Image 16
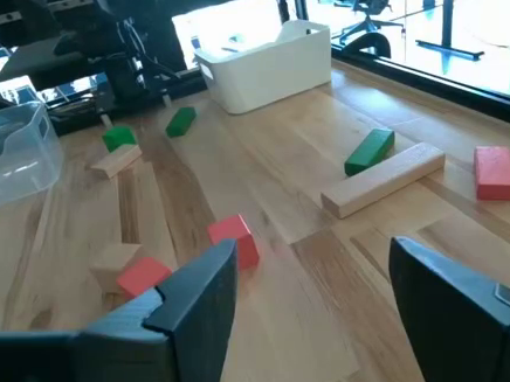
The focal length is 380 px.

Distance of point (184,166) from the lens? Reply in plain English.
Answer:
Roughly 46.9 centimetres.
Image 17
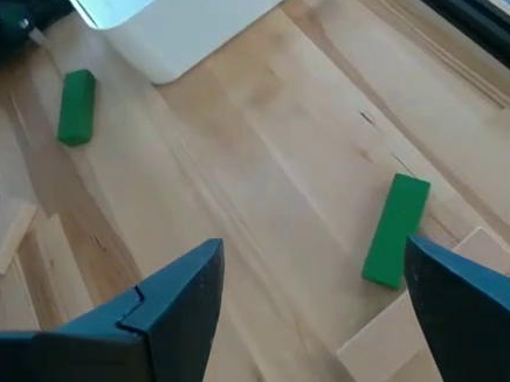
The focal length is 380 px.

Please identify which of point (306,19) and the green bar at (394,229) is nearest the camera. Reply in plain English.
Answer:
The green bar at (394,229) is nearer the lens.
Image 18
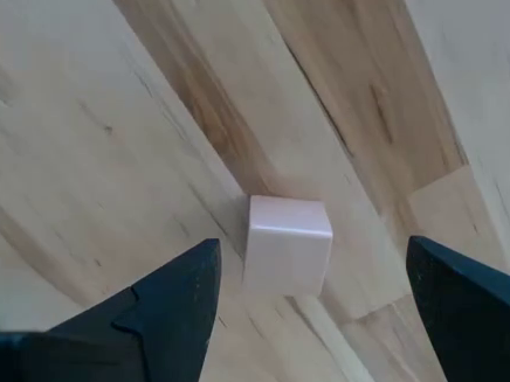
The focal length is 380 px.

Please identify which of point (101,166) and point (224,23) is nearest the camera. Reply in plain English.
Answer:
point (224,23)
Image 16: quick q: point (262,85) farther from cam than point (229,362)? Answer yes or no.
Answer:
yes
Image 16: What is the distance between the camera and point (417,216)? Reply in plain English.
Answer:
Approximately 30.1 centimetres.
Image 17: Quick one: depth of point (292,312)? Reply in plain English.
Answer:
The camera is 25.6 centimetres from point (292,312).
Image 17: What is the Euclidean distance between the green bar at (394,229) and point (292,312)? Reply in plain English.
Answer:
That's roughly 8.8 centimetres.
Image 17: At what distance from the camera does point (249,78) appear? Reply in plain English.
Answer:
Close to 33.4 centimetres.
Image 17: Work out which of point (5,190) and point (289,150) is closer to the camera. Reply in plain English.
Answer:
Looks like point (289,150).
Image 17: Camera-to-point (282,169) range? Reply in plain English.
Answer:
I'd say 29.5 centimetres.
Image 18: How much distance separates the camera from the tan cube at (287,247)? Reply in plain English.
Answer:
Depth: 13.8 centimetres.
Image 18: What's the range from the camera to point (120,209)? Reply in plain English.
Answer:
Close to 16.4 centimetres.
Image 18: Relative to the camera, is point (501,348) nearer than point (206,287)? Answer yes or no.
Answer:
yes
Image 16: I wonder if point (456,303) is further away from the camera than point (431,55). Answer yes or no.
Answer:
no
